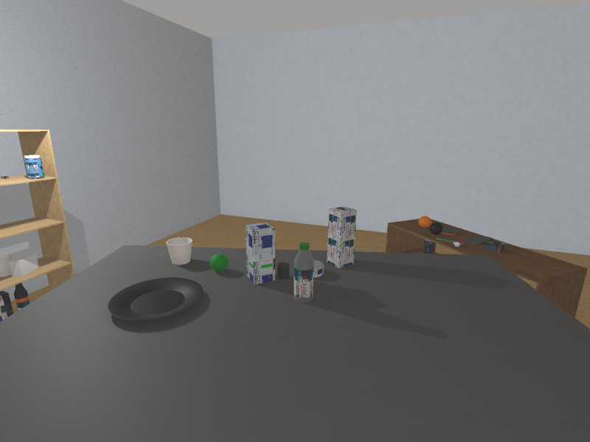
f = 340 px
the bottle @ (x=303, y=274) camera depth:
93 cm
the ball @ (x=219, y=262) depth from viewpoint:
112 cm
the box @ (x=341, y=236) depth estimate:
117 cm
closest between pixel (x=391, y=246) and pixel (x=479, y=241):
Pixel (x=479, y=241)
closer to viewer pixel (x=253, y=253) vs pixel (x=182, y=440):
Pixel (x=182, y=440)
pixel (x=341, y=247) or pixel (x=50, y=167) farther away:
Pixel (x=50, y=167)
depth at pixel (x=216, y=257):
113 cm
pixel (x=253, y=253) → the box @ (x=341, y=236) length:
32 cm
